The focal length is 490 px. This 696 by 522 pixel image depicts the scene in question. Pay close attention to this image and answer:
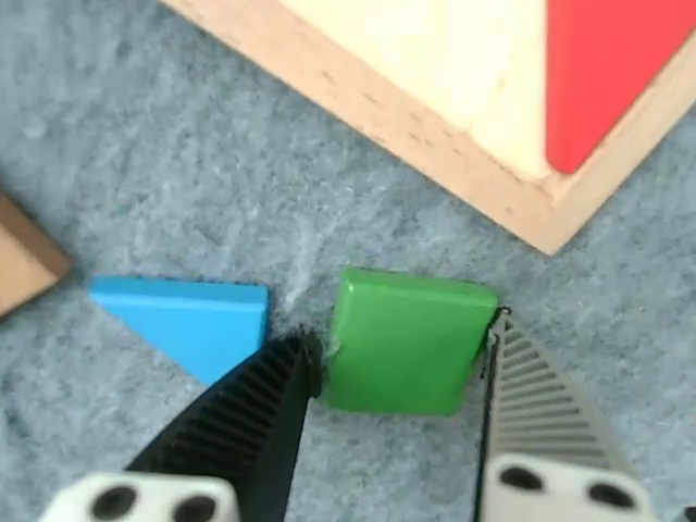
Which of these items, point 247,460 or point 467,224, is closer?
point 247,460

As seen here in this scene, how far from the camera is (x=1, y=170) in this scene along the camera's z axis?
0.091 meters

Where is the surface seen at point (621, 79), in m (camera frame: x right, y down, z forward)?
(0.048, -0.032, 0.087)

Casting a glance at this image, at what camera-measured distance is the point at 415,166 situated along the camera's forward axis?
0.091 meters

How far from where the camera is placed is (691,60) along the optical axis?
0.286ft

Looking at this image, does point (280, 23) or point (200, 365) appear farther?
point (200, 365)

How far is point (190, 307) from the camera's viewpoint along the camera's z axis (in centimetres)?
9.9

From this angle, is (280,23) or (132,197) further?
(132,197)

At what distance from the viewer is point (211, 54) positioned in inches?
3.39

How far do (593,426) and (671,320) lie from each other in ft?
0.212

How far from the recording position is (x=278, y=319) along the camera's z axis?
11.4 centimetres

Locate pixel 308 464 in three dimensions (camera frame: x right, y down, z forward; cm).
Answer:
(-1.1, 5.8, 14.0)

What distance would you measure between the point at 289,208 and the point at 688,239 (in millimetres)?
95

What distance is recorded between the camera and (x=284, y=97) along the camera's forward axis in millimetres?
91

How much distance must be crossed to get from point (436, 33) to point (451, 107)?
0.52 inches

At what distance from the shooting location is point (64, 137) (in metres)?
0.090

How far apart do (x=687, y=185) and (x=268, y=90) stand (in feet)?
0.309
